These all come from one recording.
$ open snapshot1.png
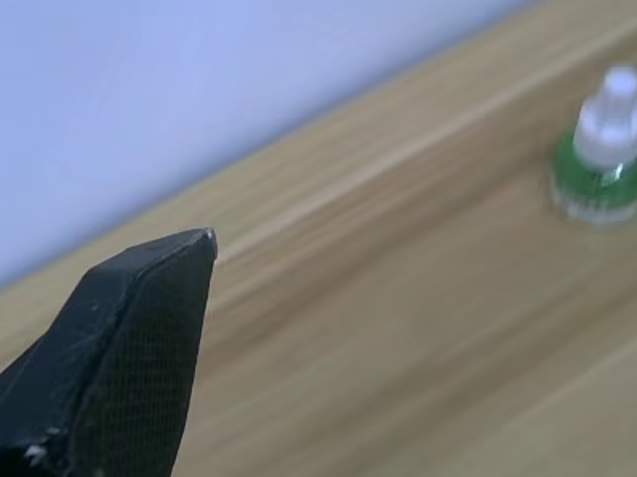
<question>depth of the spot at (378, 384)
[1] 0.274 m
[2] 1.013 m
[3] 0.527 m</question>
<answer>[1] 0.274 m</answer>
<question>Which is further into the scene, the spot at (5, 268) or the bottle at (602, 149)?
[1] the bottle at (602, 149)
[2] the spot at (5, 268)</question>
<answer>[2] the spot at (5, 268)</answer>
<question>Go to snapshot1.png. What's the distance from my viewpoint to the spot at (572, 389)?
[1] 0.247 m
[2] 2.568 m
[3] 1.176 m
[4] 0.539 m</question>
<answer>[1] 0.247 m</answer>
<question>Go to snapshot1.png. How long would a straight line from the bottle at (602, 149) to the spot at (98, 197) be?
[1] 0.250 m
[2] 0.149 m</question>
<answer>[1] 0.250 m</answer>
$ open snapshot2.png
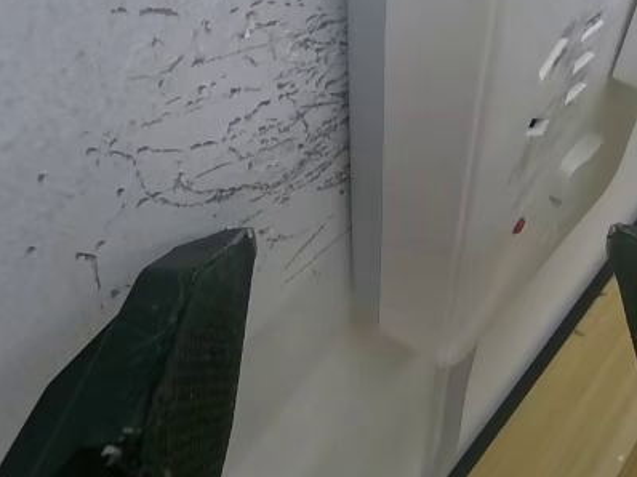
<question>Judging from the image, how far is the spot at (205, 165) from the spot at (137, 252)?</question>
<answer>0.016 m</answer>
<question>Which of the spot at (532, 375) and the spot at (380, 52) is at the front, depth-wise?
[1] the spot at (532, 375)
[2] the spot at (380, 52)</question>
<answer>[2] the spot at (380, 52)</answer>
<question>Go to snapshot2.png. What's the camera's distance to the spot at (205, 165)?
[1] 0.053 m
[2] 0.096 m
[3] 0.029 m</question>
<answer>[2] 0.096 m</answer>
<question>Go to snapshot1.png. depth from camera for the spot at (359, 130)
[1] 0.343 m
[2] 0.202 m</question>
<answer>[1] 0.343 m</answer>
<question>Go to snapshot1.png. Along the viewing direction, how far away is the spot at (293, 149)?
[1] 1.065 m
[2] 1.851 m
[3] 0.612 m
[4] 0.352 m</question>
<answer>[4] 0.352 m</answer>
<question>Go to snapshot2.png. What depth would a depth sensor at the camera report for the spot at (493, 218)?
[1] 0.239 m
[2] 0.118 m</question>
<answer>[2] 0.118 m</answer>
